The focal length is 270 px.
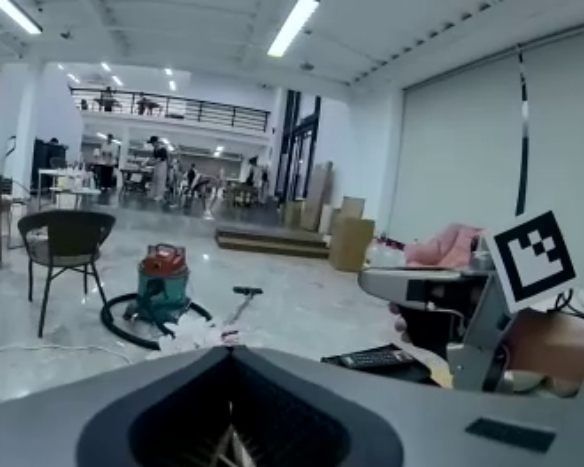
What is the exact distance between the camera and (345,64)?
11.756 feet

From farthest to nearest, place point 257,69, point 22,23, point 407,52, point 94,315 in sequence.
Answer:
1. point 257,69
2. point 407,52
3. point 22,23
4. point 94,315

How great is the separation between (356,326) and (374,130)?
290.0 centimetres

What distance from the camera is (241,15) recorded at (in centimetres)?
249.7

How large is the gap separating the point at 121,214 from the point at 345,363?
13.474 ft

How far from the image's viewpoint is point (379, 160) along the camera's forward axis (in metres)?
3.681

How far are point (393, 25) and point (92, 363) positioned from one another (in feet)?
12.854

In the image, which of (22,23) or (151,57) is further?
(151,57)

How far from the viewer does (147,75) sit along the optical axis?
4.175 meters

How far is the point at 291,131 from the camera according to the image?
552.2cm

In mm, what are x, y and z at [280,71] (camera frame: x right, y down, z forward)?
(-88, -2570, 3867)

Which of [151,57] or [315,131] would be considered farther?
[315,131]

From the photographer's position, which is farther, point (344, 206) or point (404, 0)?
point (344, 206)

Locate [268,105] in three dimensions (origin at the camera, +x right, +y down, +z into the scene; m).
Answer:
(-0.420, -2.697, 5.269)

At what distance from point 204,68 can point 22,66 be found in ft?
10.530

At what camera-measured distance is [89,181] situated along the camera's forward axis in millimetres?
2087

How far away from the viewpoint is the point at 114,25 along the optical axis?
2357 millimetres

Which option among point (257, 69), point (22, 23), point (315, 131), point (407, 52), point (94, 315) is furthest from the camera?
point (315, 131)

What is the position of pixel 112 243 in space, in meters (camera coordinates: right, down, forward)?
(-2.119, 0.142, 2.716)

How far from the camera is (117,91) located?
4.003m

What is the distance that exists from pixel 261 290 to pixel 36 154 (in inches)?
178.49

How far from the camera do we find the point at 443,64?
8.832 feet

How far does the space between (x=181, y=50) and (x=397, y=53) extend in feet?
10.101
